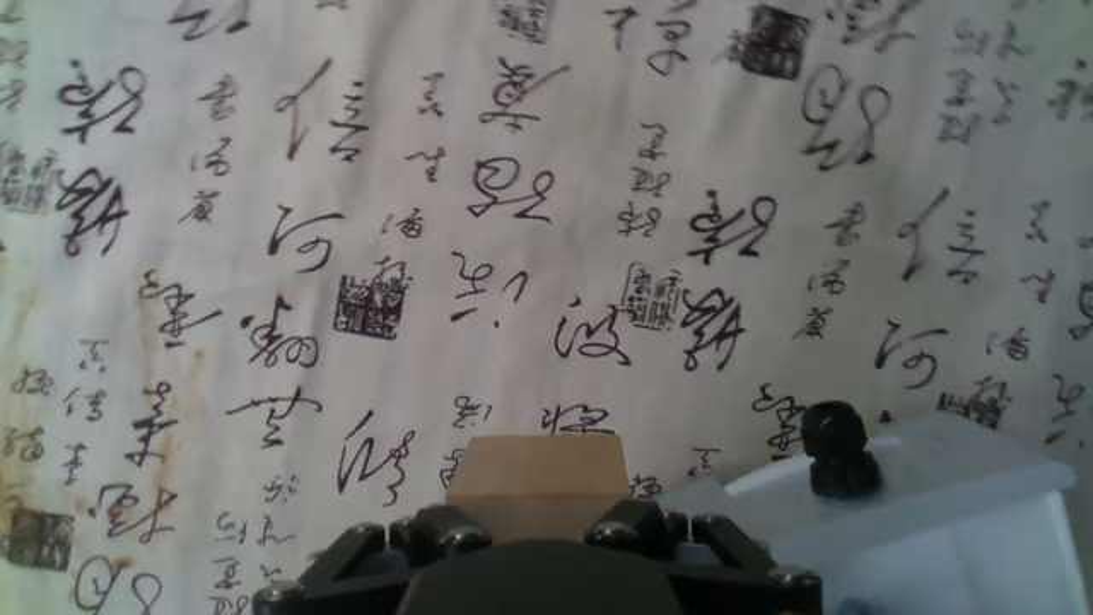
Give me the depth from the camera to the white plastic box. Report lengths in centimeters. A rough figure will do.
30 centimeters
